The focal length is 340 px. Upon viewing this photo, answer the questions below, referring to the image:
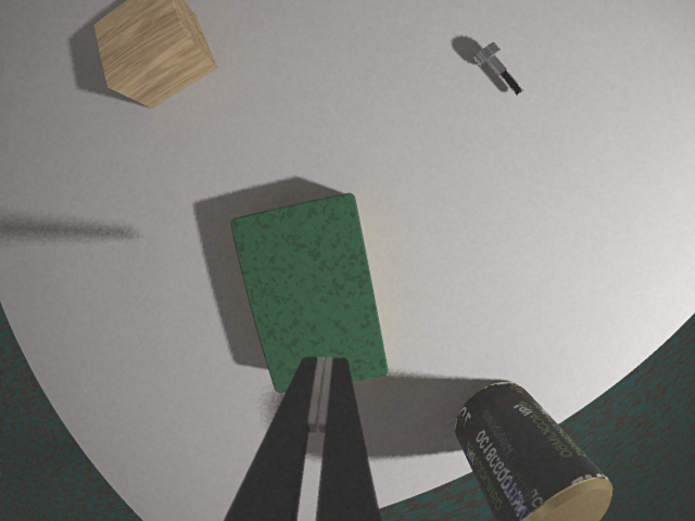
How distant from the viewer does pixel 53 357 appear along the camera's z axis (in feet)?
0.742

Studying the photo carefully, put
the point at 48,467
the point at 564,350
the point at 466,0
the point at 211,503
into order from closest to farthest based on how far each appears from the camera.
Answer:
1. the point at 466,0
2. the point at 564,350
3. the point at 211,503
4. the point at 48,467

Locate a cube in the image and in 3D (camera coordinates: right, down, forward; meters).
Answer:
[152, 49], at (-0.107, -0.116, 0.141)

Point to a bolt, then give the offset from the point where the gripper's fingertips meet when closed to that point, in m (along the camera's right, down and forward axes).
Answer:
[496,65], offset (0.105, -0.162, 0.072)

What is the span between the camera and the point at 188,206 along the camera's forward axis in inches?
8.23

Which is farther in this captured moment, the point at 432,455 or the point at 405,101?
the point at 432,455

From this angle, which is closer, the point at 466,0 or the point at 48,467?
the point at 466,0

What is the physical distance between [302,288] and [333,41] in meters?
0.160

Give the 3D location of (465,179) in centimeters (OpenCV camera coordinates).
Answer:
(7.6, -5.2, 20.8)

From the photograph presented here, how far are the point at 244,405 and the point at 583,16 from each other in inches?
16.51

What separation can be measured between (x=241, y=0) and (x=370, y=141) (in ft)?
0.475

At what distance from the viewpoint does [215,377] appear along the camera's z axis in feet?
0.745

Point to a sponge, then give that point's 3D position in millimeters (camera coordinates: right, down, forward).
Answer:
(311, 287), at (-20, 15, 188)

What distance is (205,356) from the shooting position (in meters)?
0.225

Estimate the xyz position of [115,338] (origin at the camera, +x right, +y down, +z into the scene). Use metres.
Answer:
(-0.184, 0.061, 0.223)

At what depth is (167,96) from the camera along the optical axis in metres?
0.194

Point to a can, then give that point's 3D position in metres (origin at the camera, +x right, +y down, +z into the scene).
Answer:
(528, 459), at (0.098, 0.108, 0.145)

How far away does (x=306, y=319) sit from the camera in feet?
0.624

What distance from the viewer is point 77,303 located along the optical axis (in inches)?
8.60

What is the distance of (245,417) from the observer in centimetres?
23.2

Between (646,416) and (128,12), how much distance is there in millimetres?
2073
